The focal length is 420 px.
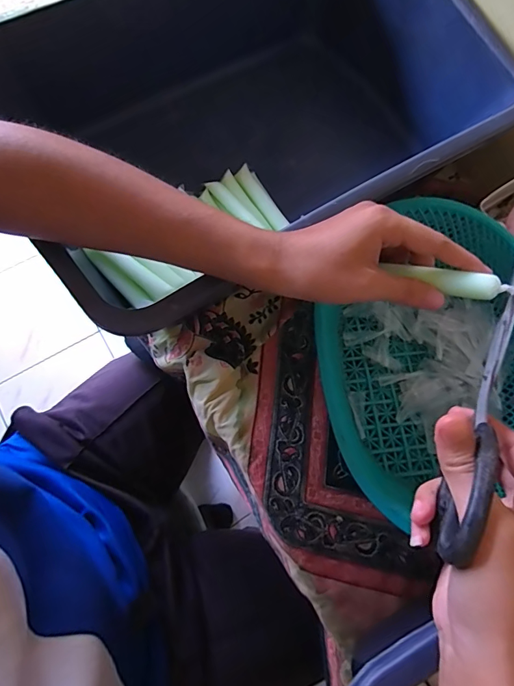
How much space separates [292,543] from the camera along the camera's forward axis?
16.57 inches

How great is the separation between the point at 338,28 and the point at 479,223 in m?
0.33

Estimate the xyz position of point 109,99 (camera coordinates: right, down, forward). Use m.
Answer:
(-0.186, -0.307, 0.507)

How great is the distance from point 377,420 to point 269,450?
120 millimetres

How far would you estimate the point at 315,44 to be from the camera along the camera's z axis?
53.9 cm

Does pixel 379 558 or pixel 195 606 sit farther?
pixel 195 606

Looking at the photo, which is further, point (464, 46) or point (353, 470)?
point (464, 46)

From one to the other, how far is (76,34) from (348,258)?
41.3cm

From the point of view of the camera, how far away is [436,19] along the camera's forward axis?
457 mm

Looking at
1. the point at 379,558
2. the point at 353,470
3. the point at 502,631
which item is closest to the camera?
the point at 502,631

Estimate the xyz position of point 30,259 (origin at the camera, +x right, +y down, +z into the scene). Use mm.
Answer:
(-668, -249, 1213)

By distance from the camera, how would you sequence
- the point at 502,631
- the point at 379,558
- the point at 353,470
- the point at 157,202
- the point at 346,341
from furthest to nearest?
the point at 346,341, the point at 379,558, the point at 353,470, the point at 157,202, the point at 502,631

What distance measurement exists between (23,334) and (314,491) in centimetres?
104.4

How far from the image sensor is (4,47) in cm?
40.7

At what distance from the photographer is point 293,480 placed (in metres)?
0.43

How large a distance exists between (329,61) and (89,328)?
90.8 centimetres

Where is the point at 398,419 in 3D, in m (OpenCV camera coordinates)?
(0.149, 0.079, 0.454)

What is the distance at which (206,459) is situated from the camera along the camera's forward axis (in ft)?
3.60

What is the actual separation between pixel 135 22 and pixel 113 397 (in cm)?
45.8

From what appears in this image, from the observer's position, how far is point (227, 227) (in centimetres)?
28.5

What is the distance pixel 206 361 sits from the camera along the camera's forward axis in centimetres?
45.1

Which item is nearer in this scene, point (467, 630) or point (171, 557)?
point (467, 630)

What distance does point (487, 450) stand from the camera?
21.5 centimetres
